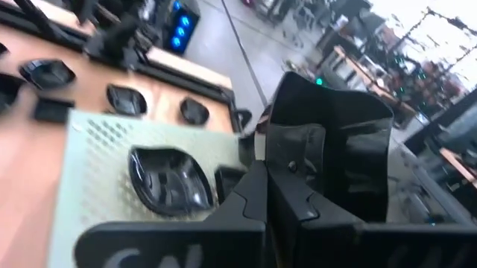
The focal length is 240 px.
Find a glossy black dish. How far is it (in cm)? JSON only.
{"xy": [169, 182], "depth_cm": 28.2}
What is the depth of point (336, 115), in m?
0.144
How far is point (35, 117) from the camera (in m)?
0.424
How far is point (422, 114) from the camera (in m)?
3.305
